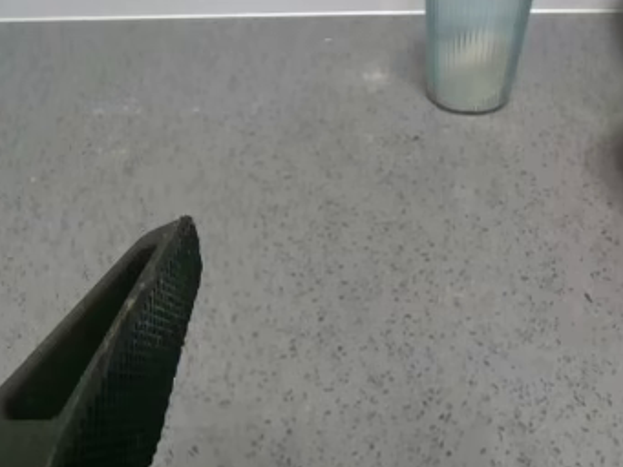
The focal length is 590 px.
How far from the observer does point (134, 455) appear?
0.088 metres

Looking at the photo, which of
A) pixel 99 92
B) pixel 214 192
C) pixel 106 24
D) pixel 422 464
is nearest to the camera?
pixel 422 464

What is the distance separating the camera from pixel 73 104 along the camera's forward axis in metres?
0.544

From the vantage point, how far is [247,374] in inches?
12.36

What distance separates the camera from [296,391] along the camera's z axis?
30.3 cm

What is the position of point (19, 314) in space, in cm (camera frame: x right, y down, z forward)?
(-17.1, 4.9, 36.2)

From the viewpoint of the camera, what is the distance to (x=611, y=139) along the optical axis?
44.0 centimetres

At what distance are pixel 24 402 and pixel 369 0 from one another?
62.6cm

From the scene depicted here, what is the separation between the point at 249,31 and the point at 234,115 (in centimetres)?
16.2

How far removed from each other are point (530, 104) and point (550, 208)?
0.445ft

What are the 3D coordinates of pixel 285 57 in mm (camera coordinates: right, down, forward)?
(-22, -169, 582)

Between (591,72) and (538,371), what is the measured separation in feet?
1.105

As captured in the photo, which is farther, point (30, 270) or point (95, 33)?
point (95, 33)

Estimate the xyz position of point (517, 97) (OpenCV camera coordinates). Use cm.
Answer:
(17.7, -11.6, 49.5)

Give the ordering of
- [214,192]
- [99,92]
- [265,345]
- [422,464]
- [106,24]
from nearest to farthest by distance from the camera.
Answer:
[422,464] → [265,345] → [214,192] → [99,92] → [106,24]

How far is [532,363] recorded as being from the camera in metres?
0.300

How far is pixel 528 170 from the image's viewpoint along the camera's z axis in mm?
421

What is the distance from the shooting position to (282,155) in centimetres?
46.1

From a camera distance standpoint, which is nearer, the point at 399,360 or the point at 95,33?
the point at 399,360

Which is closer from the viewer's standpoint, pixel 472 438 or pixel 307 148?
pixel 472 438

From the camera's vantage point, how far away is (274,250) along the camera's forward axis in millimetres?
383

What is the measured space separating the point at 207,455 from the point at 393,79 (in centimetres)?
37.4

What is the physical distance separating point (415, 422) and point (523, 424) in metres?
0.053
